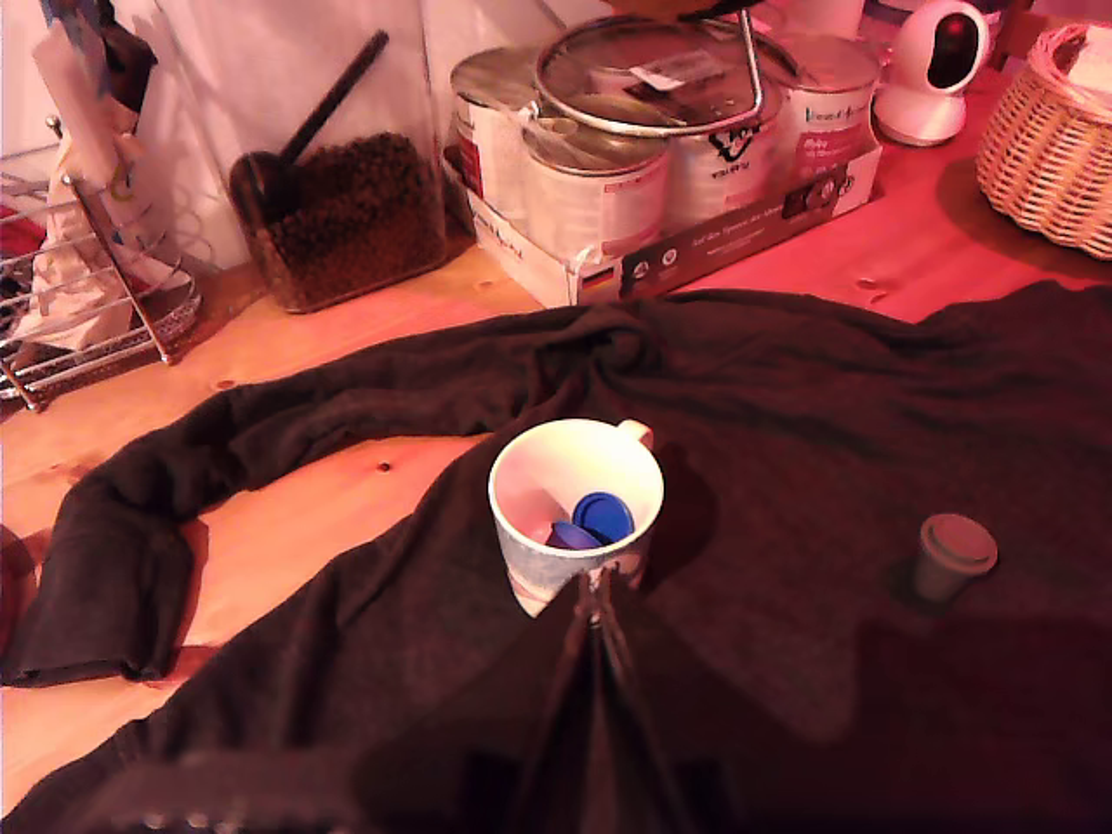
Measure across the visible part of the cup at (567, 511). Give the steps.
Real size ≈ 8.0 cm
Opposite edges: (498, 529), (663, 488)
Apparent size = √((663 − 498)² + (529 − 488)²) = 170 px
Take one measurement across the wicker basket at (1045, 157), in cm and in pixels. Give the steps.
Real size ≈ 15.5 cm
Opposite edges: (1044, 33), (1044, 233)
Apparent size = 233 − 33 = 200 px
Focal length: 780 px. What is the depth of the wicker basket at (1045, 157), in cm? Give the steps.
Distance = focal length × real size ÷ apparent size = 780 × 15.5 ÷ 200 = 60.5 cm
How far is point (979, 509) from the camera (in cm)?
44.7
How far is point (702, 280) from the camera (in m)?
0.605
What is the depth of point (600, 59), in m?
0.587
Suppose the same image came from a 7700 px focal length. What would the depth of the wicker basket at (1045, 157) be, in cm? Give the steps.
Distance = focal length × real size ÷ apparent size = 7700 × 15.5 ÷ 200 = 596.8 cm
